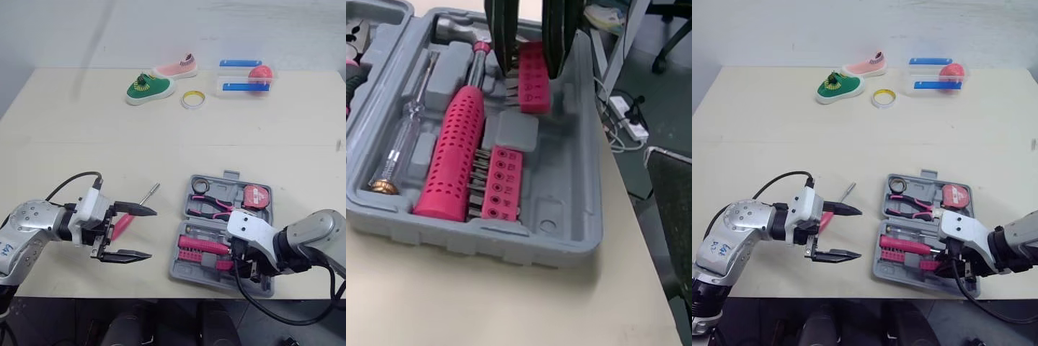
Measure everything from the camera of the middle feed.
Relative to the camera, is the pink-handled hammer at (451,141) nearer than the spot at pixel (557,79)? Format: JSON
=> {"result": true}
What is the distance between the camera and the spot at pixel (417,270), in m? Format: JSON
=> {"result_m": 0.193}
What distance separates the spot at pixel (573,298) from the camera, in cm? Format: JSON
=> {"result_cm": 19.4}
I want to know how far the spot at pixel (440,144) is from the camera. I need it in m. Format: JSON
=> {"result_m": 0.219}
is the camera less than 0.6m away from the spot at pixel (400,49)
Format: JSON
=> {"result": true}
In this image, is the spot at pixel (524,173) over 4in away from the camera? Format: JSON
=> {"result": true}
